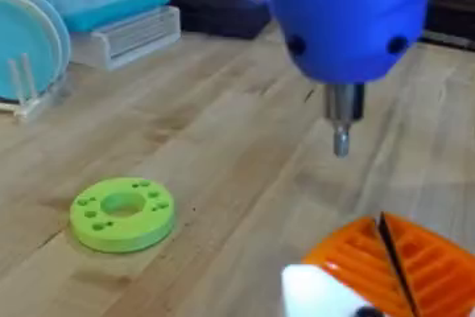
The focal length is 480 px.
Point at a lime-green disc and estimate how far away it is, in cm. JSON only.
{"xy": [123, 213], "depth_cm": 43.7}
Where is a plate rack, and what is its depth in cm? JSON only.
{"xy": [24, 110], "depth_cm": 56.6}
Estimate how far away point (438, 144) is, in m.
0.596
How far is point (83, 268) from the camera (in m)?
0.387
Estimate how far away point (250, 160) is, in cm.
53.7
